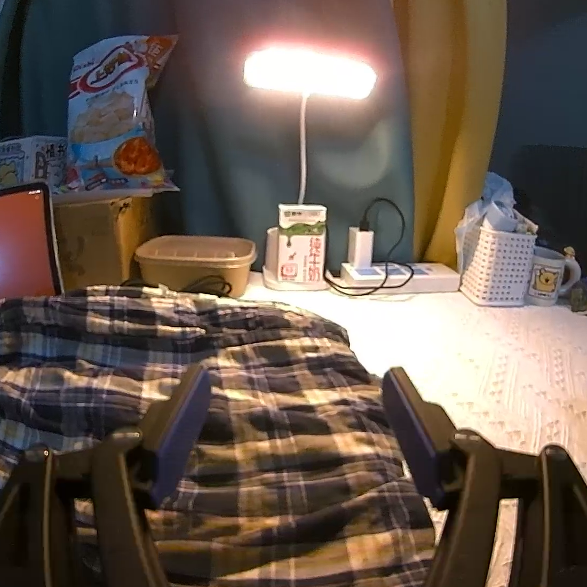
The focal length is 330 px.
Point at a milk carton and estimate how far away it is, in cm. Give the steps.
Position in the image: (300, 225)
Edges: (298, 282), (303, 205)
Size in the image = sqrt((303 - 298)^2 + (282 - 205)^2) = 77 px
True size ≈ 10.8 cm
Distance from the camera = focal length * true size / size in the image = 330 * 10.8 / 77 = 46.3 cm
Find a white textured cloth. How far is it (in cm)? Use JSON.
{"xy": [531, 377], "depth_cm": 27.0}
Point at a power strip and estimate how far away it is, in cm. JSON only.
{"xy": [430, 276], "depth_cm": 47.6}
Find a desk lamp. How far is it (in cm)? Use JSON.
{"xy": [302, 71], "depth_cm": 32.0}
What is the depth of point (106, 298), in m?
0.199
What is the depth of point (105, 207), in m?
0.346
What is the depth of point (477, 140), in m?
0.400
